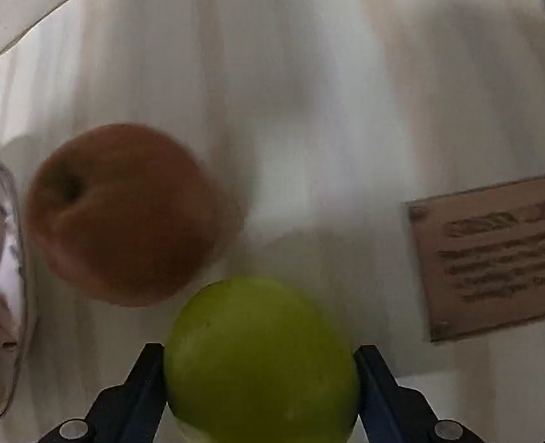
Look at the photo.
**Question:** What is the depth value of point [361, 66]?
**Answer:** That's 147 mm.

**Question:** Tell me the distance from the viewpoint to point [253, 405].
**Answer:** It's 81 mm away.

**Question:** So how much further back is point [188, 268] than point [357, 371], then?
**Answer:** It's 26 mm deeper.

**Question:** Tell me the distance between point [101, 325] and point [357, 371].
**Answer:** Best guess: 122 mm.

